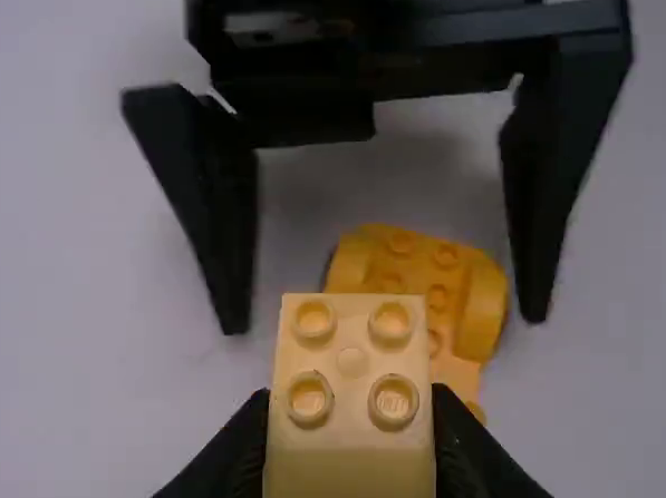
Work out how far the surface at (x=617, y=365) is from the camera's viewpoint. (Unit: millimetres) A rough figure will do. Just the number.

150

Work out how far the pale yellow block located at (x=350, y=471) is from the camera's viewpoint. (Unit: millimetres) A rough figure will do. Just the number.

78

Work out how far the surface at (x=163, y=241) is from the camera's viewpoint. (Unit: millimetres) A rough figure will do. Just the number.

181

